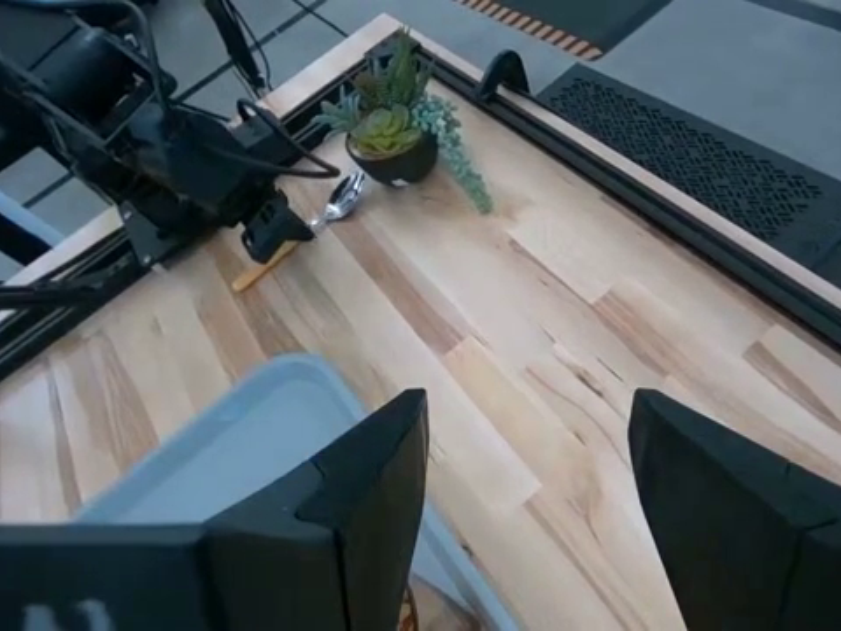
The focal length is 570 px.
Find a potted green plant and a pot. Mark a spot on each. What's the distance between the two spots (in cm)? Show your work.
Potted green plant: at (396, 123), depth ≈ 59.3 cm
Pot: at (402, 169), depth ≈ 61.6 cm
Offset in the image plane ≈ 4.2 cm
Depth offset = 61.6 - 59.3 = 2.3 cm
Total distance = √(offset in the image plane² + depth offset²) = √(4.2² + 2.3²) = 4.8 cm
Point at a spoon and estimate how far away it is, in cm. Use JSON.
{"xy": [351, 186], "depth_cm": 65.8}
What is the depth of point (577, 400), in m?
0.458
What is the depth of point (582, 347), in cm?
48.0
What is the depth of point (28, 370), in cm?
67.4
